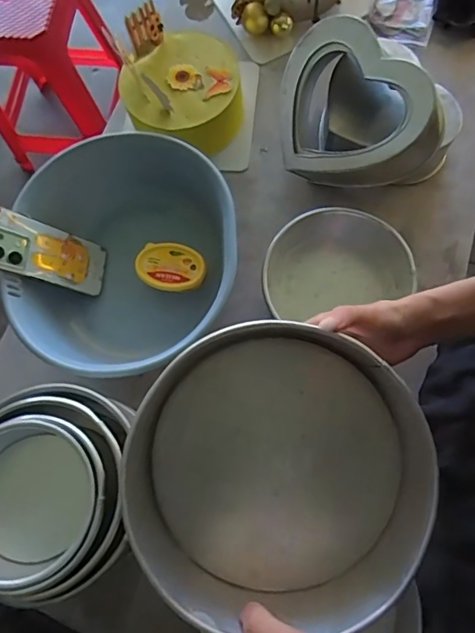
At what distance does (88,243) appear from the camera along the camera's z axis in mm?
673

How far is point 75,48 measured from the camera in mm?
1399

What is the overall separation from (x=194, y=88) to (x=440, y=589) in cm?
66.5

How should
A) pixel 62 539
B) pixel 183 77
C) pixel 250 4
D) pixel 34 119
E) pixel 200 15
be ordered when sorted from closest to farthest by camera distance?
pixel 62 539, pixel 200 15, pixel 183 77, pixel 250 4, pixel 34 119

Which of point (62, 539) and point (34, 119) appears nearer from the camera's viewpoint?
point (62, 539)

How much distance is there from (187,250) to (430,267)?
339mm

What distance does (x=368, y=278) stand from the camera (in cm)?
65.8

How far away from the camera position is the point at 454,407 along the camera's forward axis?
444 millimetres

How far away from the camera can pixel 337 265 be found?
675 mm

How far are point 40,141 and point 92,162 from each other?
917 millimetres

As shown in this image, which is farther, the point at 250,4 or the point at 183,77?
the point at 250,4

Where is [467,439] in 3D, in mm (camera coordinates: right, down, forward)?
(196, 104, 406)

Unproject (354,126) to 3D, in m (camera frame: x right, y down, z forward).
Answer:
(0.164, -0.266, 0.645)

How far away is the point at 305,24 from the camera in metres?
0.78

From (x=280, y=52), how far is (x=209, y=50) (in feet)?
0.55

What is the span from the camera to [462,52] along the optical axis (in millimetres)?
745

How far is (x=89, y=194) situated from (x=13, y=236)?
117mm

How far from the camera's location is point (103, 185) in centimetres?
65.2

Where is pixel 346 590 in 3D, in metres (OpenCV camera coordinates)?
(0.083, 0.207, 0.372)

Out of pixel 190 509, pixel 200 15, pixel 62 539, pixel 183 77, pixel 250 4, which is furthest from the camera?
pixel 250 4

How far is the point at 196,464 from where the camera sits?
0.38 meters

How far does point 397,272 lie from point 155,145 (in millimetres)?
370

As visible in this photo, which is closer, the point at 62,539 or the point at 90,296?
the point at 62,539
